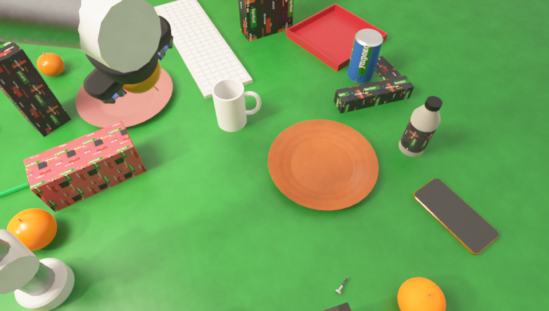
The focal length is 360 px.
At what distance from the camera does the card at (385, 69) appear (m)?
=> Approximately 0.956 metres.
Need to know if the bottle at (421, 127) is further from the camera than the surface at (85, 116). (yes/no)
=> No.
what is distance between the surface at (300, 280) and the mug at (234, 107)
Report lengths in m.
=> roughly 0.376 metres
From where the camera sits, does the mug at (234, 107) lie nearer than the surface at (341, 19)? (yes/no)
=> Yes.
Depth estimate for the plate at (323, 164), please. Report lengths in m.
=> I'd estimate 0.771 metres.
